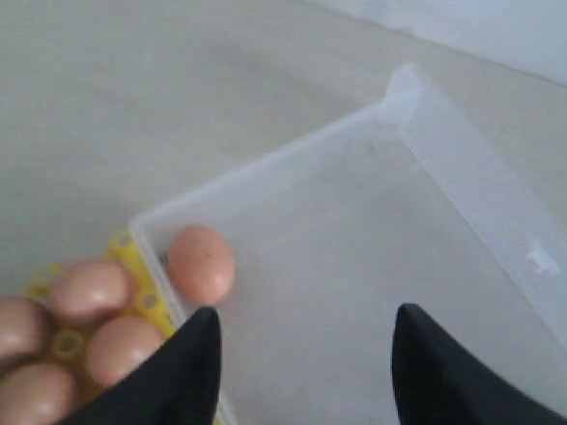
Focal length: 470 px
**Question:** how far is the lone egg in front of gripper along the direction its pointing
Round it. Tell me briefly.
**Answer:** The axial distance from the jaws to the lone egg is 18 cm.

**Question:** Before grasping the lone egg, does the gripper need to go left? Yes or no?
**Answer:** Yes

